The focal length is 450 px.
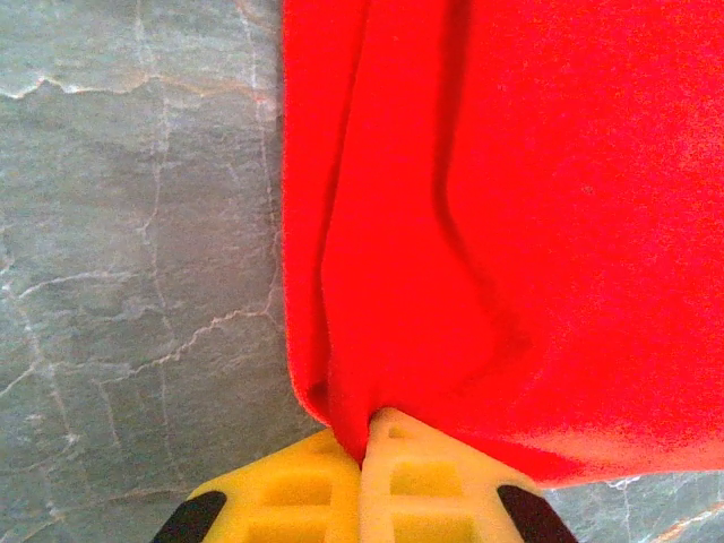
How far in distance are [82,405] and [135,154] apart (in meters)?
0.047

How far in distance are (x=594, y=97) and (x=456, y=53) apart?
0.038 metres

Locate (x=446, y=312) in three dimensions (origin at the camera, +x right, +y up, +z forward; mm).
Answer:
(21, -9, 102)

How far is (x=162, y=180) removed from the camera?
0.079m

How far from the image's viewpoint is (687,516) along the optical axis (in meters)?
0.143

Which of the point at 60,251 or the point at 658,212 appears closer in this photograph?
the point at 60,251

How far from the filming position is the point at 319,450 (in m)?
0.077

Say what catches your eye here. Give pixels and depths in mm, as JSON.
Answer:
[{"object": "red t-shirt", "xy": [543, 226], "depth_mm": 105}]

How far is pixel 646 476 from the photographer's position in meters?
0.132

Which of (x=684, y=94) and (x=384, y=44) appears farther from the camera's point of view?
(x=684, y=94)

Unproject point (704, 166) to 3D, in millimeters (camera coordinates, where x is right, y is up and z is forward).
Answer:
(92, 28, 117)

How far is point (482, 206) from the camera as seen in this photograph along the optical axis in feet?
0.325

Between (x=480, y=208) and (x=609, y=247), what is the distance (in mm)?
40

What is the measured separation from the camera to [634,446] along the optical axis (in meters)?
0.125

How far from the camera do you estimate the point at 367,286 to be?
0.312 feet

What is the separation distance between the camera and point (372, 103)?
3.52 inches

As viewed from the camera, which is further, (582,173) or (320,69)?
(582,173)

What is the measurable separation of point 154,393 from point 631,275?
0.118 metres
